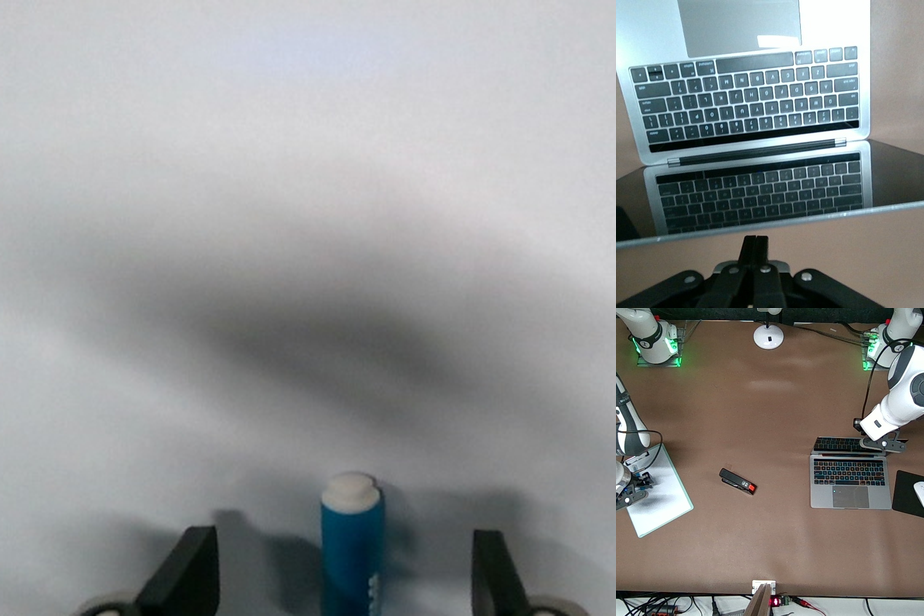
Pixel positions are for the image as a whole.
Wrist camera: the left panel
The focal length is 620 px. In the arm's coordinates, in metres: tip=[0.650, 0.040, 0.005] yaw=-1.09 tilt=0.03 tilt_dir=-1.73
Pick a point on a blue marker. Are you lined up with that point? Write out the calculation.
Blue marker: at (351, 597)
Going straight down, the gripper lands at: (349, 559)
Offset right in the picture: about 0.001 m
Offset up in the picture: about -0.006 m
Picture right, in the arm's axes = (cos(yaw), sin(yaw)) = (cos(-1.09), sin(-1.09)) = (0.462, -0.887)
Picture up, in the arm's axes = (-sin(yaw), cos(yaw)) = (0.887, 0.462)
Move = offset right * picture right + offset up * picture up = 0.001 * (0.462, -0.887) + (-0.006) * (0.887, 0.462) = (-0.005, -0.004) m
New position = tip + move = (0.650, 0.040) + (-0.005, -0.004) = (0.645, 0.036) m
Length of the move = sqrt((-0.005)^2 + (-0.004)^2) = 0.006 m
Lined up (within 0.02 m)? 0.006 < 0.02, so yes
